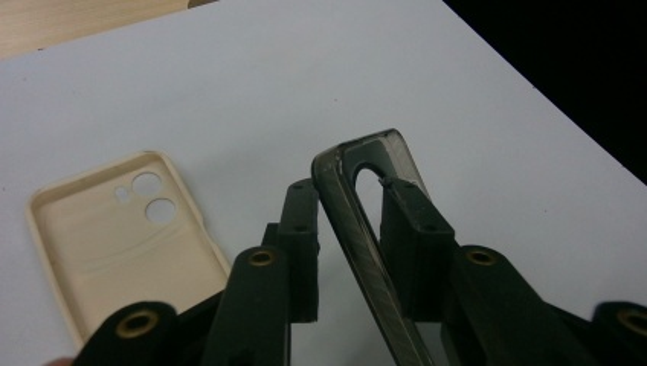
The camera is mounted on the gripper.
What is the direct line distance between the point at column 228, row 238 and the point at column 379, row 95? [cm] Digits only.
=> 18.6
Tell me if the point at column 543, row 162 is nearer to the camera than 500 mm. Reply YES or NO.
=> YES
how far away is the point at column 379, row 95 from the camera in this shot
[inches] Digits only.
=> 12.0
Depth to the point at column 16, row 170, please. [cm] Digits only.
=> 19.7
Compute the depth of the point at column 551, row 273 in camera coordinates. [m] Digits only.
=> 0.269
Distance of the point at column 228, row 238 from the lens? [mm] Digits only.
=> 214
